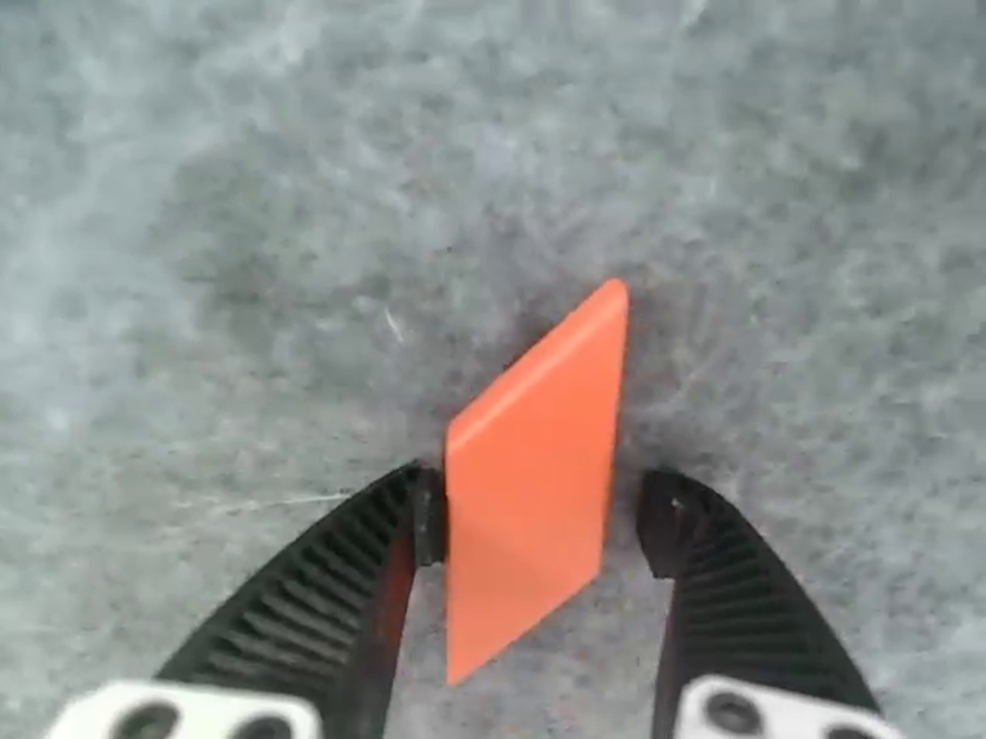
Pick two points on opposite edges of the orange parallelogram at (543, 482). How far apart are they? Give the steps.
Real span ≈ 2.5 cm
Edges: (446, 472), (610, 489)
Apparent span = √((610 − 446)² + (489 − 472)²) = 165 px
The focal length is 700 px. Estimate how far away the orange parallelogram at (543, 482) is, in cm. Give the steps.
Distance = focal length × real span ÷ apparent span = 700 × 2.5 ÷ 165 = 10.6 cm
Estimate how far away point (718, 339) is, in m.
0.100
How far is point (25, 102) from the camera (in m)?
0.086
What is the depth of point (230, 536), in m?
0.113
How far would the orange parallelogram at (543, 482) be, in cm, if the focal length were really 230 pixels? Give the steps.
Distance = focal length × real span ÷ apparent span = 230 × 2.5 ÷ 165 = 3.5 cm
